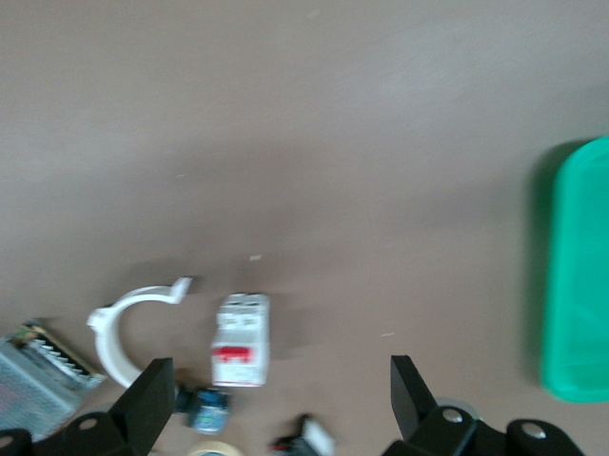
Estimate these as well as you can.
Quick check: fingertips to the green tray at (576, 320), along the approach axis, how far in millimeters? Digits only. -> 200
Which way to the green tray from the tool tip, left or right? -> right
